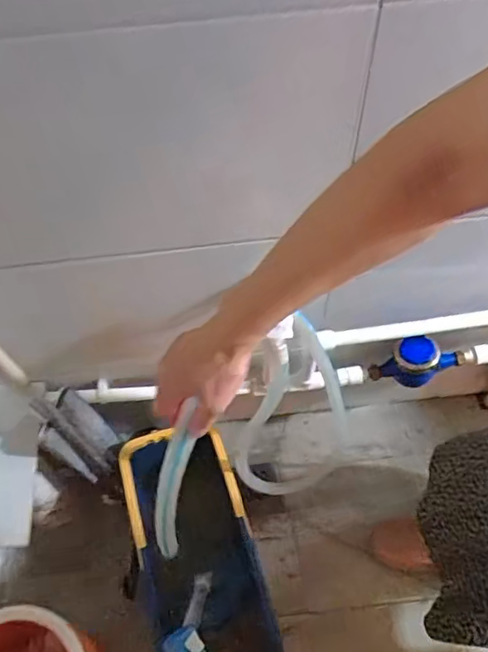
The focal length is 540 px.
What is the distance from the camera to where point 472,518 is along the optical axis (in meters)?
0.791

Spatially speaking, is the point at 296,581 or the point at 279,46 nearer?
the point at 279,46

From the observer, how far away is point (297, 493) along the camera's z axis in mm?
1115

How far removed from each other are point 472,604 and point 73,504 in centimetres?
76.0

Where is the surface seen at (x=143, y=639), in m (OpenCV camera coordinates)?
(-0.188, 0.588, 0.970)

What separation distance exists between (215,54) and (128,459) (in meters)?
0.712

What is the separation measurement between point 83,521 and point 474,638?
74.4 cm

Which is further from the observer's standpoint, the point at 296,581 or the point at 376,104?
the point at 296,581

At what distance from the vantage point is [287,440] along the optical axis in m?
1.194

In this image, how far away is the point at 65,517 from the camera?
1.070m

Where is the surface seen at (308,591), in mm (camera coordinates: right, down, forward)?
(126, 517, 1020)

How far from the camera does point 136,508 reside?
97.5cm

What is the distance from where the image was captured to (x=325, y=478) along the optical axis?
112.3 cm

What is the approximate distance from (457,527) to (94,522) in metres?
0.700

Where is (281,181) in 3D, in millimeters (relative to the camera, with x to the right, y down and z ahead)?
(46, -180, 686)

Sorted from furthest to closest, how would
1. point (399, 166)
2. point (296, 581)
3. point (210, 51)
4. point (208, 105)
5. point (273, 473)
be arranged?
point (273, 473) → point (296, 581) → point (208, 105) → point (210, 51) → point (399, 166)

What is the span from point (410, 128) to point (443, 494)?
2.291 ft

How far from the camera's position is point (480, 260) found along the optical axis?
3.017 ft

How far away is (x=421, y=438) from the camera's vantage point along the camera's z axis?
118.6cm

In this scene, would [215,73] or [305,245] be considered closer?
[305,245]

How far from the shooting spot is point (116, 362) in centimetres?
96.1

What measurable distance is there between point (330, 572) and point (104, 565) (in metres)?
0.448

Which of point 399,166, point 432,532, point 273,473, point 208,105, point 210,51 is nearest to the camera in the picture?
point 399,166
